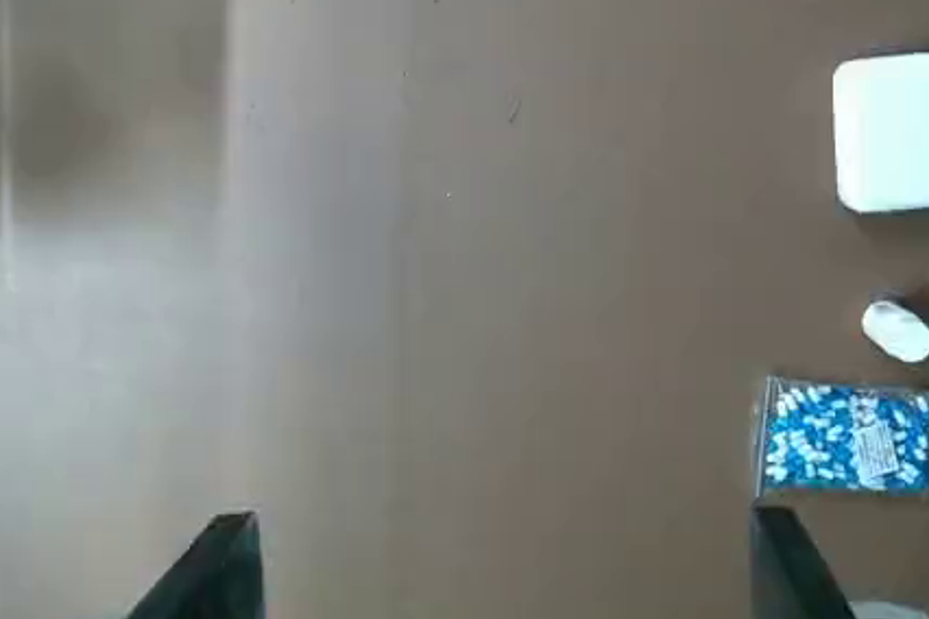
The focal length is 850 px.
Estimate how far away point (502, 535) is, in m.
0.669
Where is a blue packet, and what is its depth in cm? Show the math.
Pixel: (829, 437)
Opposite edges: (847, 386), (847, 489)
Size in the image = 489 - 386 = 103 px
Physical size ≈ 8.1 cm
Depth = focal length * physical size / size in the image = 850 * 8.1 / 103 = 66.8 cm
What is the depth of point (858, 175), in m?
0.599
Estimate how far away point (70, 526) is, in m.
0.669
